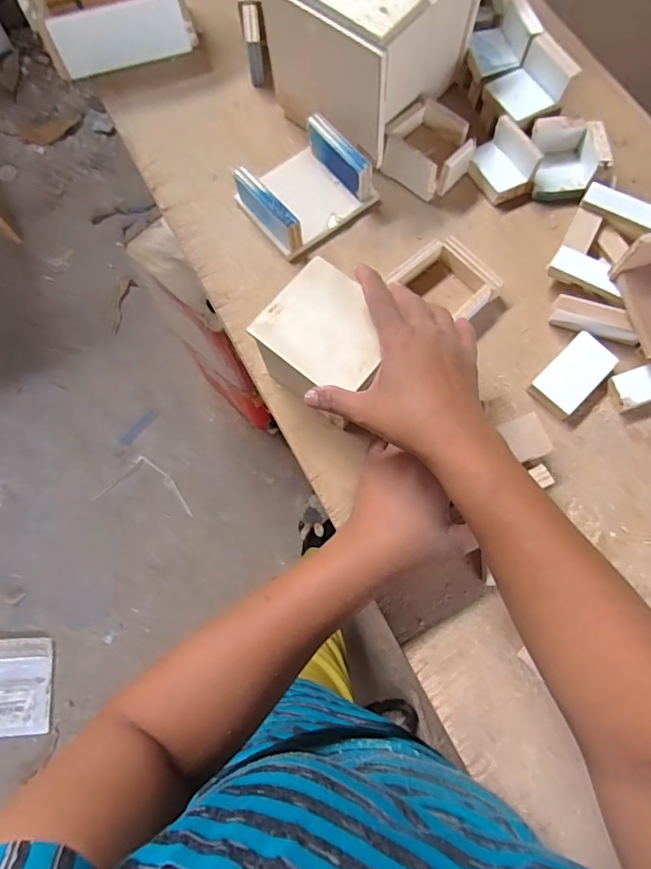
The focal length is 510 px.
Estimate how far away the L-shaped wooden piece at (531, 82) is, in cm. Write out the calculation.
Opposite edges: (486, 131), (566, 53)
Physical span ≈ 11.5 cm
Apparent span = √((566 − 486)² + (131 − 53)²) = 112 px
Distance from the camera = focal length × physical span ÷ apparent span = 510 × 11.5 ÷ 112 = 52.4 cm
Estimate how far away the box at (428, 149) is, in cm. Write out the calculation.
Opposite edges: (389, 124), (465, 174)
Physical span ≈ 9.4 cm
Apparent span = √((465 − 389)² + (174 − 124)²) = 91 px
Distance from the camera = focal length × physical span ÷ apparent span = 510 × 9.4 ÷ 91 = 52.7 cm
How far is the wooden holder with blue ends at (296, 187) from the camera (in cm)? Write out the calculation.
Opposite edges: (258, 227), (361, 152)
Physical span ≈ 13.1 cm
Apparent span = √((361 − 258)² + (227 − 152)²) = 127 px
Distance from the camera = focal length × physical span ÷ apparent span = 510 × 13.1 ÷ 127 = 52.6 cm
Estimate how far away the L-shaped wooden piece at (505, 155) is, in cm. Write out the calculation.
Opposite edges: (481, 145), (529, 193)
Physical span ≈ 7.1 cm
Apparent span = √((529 − 481)² + (193 − 145)²) = 68 px
Distance from the camera = focal length × physical span ÷ apparent span = 510 × 7.1 ÷ 68 = 53.2 cm
